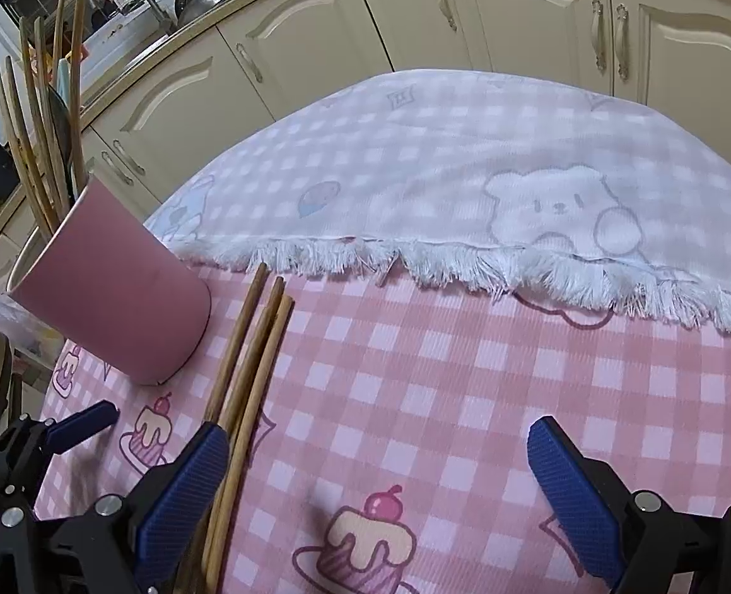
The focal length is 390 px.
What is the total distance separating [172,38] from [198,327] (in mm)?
998

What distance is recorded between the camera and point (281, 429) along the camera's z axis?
0.548ft

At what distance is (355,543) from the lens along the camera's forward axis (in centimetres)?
12.8

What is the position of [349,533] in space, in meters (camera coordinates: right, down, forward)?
(-0.007, 0.092, 0.131)

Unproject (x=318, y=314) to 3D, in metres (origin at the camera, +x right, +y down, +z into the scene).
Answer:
(-0.023, 0.008, 0.194)

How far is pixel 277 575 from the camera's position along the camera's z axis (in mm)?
130

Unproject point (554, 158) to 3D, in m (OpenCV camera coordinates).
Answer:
(0.104, -0.078, 0.189)

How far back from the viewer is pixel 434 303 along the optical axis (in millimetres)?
173

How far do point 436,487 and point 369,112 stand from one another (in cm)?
26.2

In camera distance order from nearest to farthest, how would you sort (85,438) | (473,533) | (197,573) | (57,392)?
(473,533) → (197,573) → (85,438) → (57,392)

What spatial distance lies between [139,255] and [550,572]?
0.232 metres

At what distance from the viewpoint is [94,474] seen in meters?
0.196

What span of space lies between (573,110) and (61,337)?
140.2cm

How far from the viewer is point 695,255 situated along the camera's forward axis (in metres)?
0.129

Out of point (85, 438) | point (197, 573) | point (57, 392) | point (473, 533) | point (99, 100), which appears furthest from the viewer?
point (99, 100)

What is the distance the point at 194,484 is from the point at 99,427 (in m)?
0.178

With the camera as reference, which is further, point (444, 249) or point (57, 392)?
point (57, 392)

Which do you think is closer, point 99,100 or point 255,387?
point 255,387

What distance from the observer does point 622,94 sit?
1.663ft

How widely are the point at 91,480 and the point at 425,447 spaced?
226 mm

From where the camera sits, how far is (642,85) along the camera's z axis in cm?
45.4

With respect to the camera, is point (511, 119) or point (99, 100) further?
point (99, 100)

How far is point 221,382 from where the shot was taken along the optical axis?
192 millimetres
